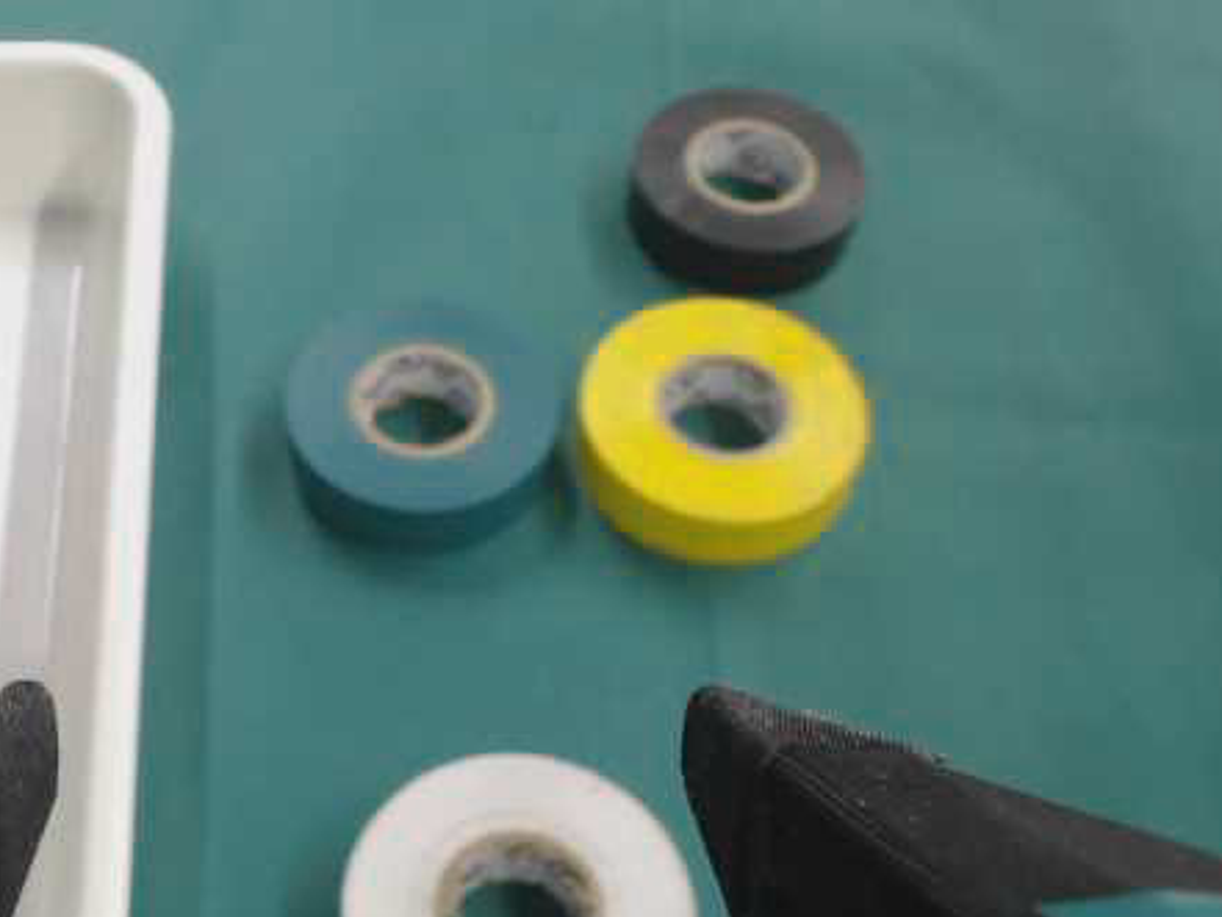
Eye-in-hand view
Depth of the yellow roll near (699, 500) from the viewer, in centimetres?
roughly 45.0cm

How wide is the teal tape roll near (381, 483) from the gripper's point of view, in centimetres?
roughly 7.0cm

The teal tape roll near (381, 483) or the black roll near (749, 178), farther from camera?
the black roll

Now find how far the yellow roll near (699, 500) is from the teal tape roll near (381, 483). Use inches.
roughly 3.2in

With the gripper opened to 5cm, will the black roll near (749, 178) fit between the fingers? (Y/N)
N

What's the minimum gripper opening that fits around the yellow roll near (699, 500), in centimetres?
roughly 7.4cm

